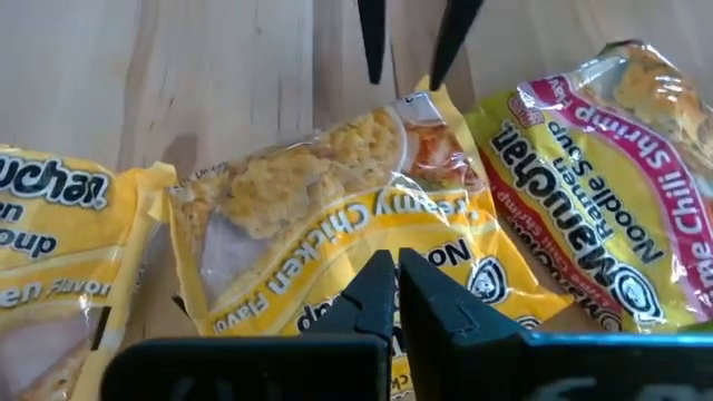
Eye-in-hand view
Would you say pixel (680, 302) sits under 9.3 cm away from the camera?

no

Let me know the depth of pixel (41, 250). Give it in cm. No need to be exact.

Maybe 13 cm.

Camera distance of pixel (10, 254)? Give it in cm. No need to be exact.

About 13 cm.

Guess how far pixel (256, 40) is from the lens. Give it in cm. No need to be exact.

It's 20 cm away.

Checking: how far is pixel (204, 284) from pixel (224, 183)? Give it in cm. No need to be exact.

Straight line: 4 cm.

Judge whether pixel (587, 26) lies more than 11 cm away from the camera.

yes

How far off is pixel (224, 183) from whoever took this picture? Give it in cm. No need to be exact.

14 cm from the camera.

How far away does pixel (204, 284) sit from the point where this was shot? Give it in cm. No need to be exact.

Its depth is about 13 cm.

